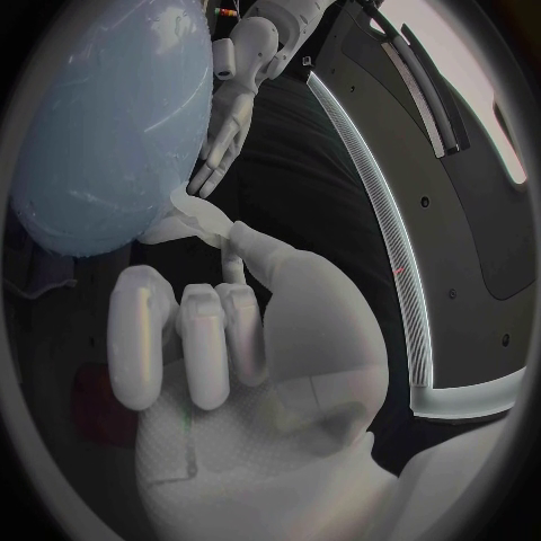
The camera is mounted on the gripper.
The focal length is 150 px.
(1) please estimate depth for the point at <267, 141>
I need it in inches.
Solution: 36.0 inches
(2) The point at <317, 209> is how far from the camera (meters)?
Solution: 0.937 meters
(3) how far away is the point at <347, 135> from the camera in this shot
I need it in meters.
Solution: 1.345 meters
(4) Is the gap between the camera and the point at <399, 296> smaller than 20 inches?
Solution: Nope
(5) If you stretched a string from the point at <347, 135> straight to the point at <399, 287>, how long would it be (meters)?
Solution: 1.426 meters
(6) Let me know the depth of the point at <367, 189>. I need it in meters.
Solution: 1.280 meters
